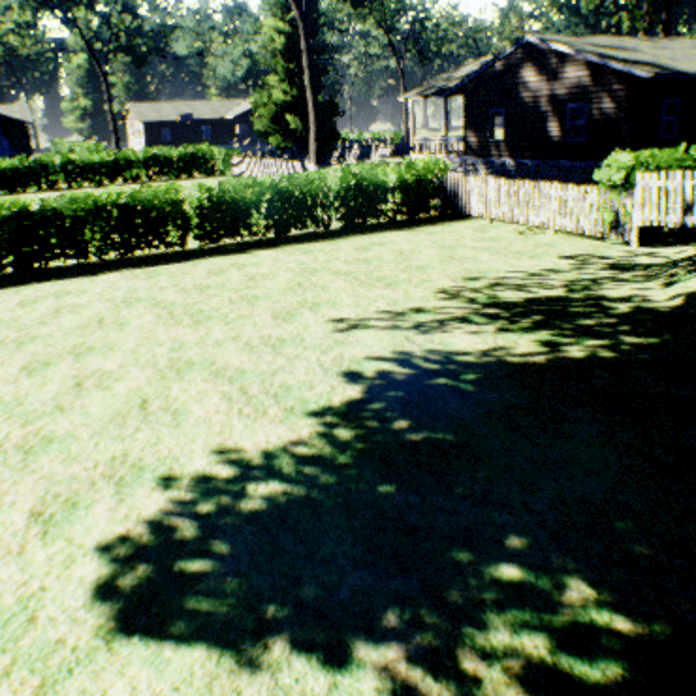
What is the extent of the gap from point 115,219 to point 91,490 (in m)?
10.7

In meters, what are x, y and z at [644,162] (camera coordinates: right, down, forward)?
(7.01, -4.43, 13.99)

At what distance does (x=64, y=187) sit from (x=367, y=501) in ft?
128

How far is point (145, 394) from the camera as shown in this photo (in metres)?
7.91

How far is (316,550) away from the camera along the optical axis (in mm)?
5082

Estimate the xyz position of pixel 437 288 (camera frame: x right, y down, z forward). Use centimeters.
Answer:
(177, -123, 1197)

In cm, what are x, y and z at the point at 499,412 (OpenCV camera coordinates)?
(173, 69, 710)

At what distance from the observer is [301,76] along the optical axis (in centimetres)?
3967

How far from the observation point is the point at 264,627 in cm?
439

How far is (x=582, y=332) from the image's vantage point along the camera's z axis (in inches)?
371

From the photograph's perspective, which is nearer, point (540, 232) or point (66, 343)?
point (66, 343)

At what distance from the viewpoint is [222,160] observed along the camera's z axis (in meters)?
41.4

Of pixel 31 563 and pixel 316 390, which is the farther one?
pixel 316 390

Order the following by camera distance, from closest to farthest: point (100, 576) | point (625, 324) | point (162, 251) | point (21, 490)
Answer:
1. point (100, 576)
2. point (21, 490)
3. point (625, 324)
4. point (162, 251)

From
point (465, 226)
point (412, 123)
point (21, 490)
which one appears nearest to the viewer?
point (21, 490)

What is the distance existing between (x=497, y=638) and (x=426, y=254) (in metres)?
11.4

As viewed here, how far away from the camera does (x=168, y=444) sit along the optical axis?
6689 millimetres

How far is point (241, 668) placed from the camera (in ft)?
13.4

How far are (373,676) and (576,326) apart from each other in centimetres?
702

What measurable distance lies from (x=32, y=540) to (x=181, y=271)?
966 centimetres

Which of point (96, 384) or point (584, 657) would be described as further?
point (96, 384)

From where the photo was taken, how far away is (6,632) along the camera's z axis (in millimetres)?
4402

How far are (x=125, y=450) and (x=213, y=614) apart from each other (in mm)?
2668
